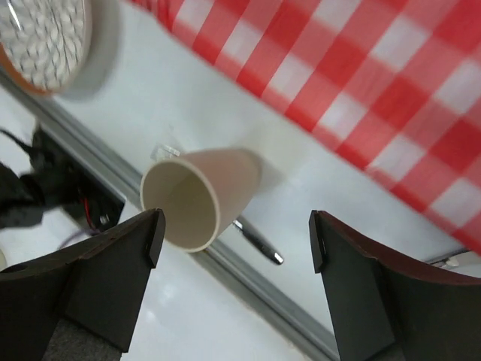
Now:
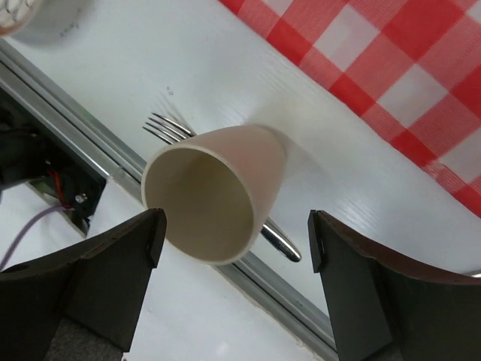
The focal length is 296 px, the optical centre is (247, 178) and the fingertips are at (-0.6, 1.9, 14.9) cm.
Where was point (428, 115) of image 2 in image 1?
[357, 129]
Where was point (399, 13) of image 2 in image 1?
[324, 57]
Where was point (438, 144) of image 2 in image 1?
[369, 151]
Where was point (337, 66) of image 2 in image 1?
[287, 97]
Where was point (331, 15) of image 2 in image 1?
[278, 62]
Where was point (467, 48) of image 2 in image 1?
[374, 78]
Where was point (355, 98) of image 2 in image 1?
[304, 120]
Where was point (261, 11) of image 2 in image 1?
[230, 61]
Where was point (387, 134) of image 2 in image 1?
[331, 145]
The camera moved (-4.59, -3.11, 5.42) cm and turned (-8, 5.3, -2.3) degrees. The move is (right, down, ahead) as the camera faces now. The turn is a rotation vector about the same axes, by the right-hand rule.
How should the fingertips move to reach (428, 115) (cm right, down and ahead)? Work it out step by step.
In image 1: (357, 129)
Lens distortion: small
Corrected for the turn = (357, 129) rotated by (8, -5.3, 2.3) degrees = (332, 91)
Shift in x = 332 - 428 = -96 px
Pixels from centre = 332 - 247 = 85 px
Depth = (focal length * move right - pixels from centre * move ahead) / shift = (296 * (-4.59) - 85 * 5.42) / (-96) = (-1358.64 - 460.7) / (-96) = -1819.34 / (-96) = 19.0 cm
Right of the camera ≈ 11.8 cm
Down from the camera ≈ -4.1 cm
Offset = (right, down, depth) - fingertips = (11.8, -4.1, 19.0) - (-0.6, 1.9, 14.9) = (12.4, -6.0, 4.1) cm
Between the fingers? no
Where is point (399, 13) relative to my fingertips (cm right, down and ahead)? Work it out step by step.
In image 1: (324, 57)
Lens distortion: small
Corrected for the turn = (324, 57) rotated by (8, -5.3, 2.3) degrees = (305, 12)
Shift in x = 305 - 399 = -94 px
Pixels from centre = 305 - 247 = 58 px
Depth = (focal length * move right - pixels from centre * move ahead) / shift = (296 * (-4.59) - 58 * 5.42) / (-94) = (-1358.64 - 314.36) / (-94) = -1673 / (-94) = 17.8 cm
Right of the camera ≈ 9.3 cm
Down from the camera ≈ -10.1 cm
Offset = (right, down, depth) - fingertips = (9.3, -10.1, 17.8) - (-0.6, 1.9, 14.9) = (9.9, -12.0, 2.9) cm
Between the fingers? no
